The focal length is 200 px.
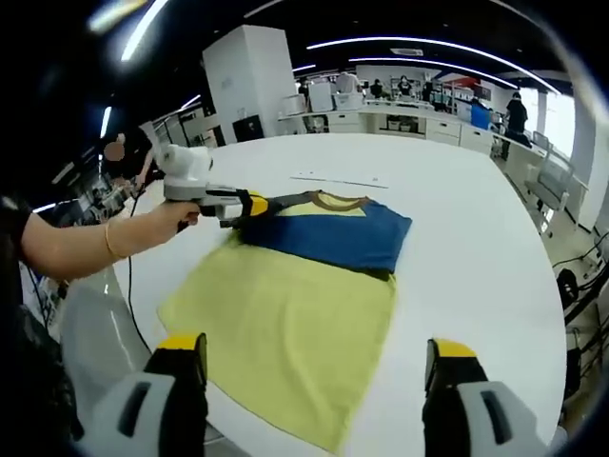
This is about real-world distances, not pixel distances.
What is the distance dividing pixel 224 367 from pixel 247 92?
3079 mm

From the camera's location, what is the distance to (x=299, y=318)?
249mm

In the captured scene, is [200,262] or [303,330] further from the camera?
[200,262]

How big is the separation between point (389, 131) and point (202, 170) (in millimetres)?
4532

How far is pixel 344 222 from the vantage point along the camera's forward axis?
1.233ft

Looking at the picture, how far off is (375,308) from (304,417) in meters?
0.16

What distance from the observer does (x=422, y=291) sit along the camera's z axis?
24.4 centimetres

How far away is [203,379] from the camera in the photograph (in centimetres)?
6.9

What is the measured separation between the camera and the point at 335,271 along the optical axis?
0.30 metres

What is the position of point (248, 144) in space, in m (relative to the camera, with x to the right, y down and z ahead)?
(-0.445, -0.700, 1.207)

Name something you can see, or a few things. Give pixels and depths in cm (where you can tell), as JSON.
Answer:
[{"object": "thin pale strip", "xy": [338, 179], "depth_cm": 53.1}, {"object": "brown collar", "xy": [328, 200], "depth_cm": 44.4}, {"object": "blue chest band", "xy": [333, 238]}, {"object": "white table", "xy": [466, 238], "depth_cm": 29.7}]

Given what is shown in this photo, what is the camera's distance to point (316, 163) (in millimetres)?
659

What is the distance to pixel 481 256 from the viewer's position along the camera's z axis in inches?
10.25

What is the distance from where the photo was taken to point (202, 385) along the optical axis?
0.06 metres

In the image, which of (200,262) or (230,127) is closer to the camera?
(200,262)

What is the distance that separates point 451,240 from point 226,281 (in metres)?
0.40

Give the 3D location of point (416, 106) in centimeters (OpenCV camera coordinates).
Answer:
(232.1, -314.8, 326.8)

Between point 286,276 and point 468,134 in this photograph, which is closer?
point 286,276
